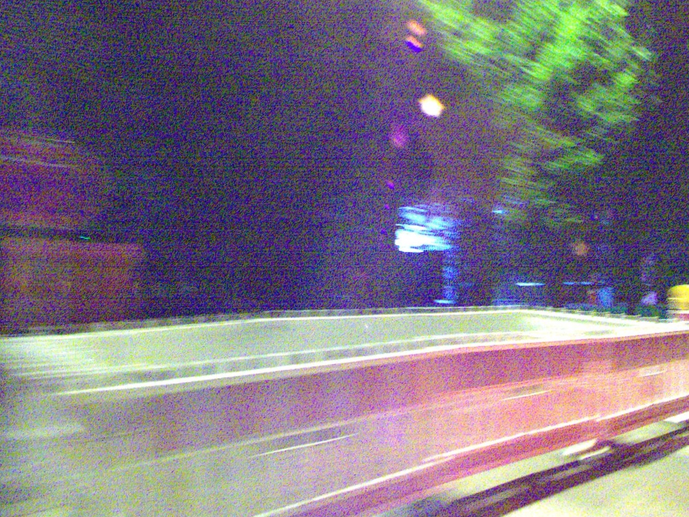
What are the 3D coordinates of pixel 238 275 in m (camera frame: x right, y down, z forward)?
(-1.62, 0.25, 8.73)

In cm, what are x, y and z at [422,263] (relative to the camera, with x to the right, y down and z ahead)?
(167, 11, 1202)

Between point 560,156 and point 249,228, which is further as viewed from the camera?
point 560,156

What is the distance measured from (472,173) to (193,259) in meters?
5.25

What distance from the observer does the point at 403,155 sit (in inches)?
314

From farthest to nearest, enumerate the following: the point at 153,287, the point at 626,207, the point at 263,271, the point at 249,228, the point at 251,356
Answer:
1. the point at 153,287
2. the point at 626,207
3. the point at 263,271
4. the point at 249,228
5. the point at 251,356

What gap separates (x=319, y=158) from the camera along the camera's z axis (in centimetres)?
760

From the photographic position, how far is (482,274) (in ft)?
39.2

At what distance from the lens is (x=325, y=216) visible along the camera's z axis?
295 inches

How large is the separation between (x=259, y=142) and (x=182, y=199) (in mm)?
2229

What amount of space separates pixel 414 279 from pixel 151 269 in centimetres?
4215

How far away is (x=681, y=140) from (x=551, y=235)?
5103 mm

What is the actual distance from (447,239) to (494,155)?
1.92 metres

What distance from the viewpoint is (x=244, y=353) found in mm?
5200

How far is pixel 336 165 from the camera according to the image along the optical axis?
24.7ft

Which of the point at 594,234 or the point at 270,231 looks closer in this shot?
the point at 270,231

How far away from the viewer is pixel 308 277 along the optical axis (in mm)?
8593

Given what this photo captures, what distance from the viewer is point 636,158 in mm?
12426

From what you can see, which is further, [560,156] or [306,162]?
[560,156]

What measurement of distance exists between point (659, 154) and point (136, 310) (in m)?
15.3

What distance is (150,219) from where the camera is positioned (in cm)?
837

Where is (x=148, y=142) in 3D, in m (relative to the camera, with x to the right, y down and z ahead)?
(-2.91, -1.67, 8.67)

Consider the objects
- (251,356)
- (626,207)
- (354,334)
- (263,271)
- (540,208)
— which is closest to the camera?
(251,356)
